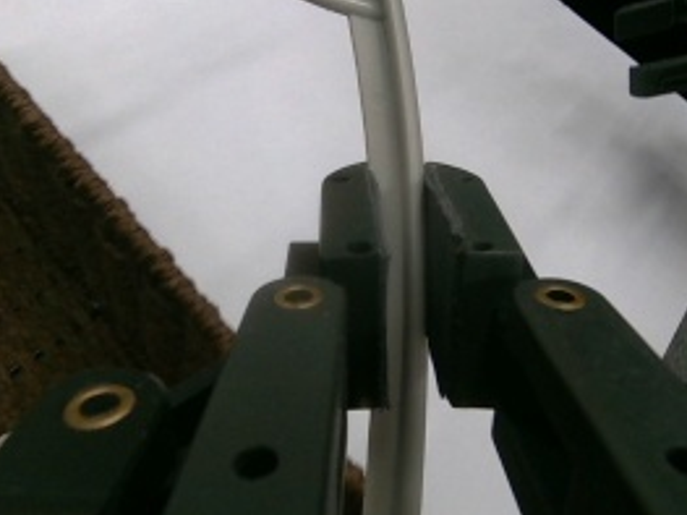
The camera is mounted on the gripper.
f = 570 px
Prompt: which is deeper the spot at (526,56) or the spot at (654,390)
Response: spot at (526,56)

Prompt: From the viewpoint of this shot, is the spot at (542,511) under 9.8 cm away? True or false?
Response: True

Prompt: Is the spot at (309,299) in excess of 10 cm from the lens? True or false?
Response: False

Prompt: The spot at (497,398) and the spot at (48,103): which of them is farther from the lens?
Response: spot at (48,103)

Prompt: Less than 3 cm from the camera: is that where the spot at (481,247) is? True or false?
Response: False

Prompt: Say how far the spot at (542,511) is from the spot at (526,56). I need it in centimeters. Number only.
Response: 50.7

